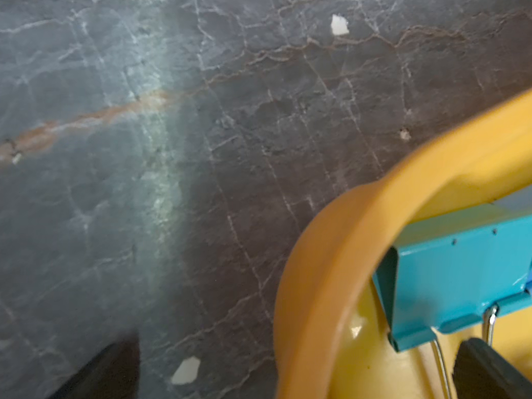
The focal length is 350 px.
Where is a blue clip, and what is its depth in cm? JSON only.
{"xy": [453, 265], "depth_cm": 9.8}
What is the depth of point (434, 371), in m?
0.118
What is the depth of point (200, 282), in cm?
10.5
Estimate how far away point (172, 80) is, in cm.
10.8
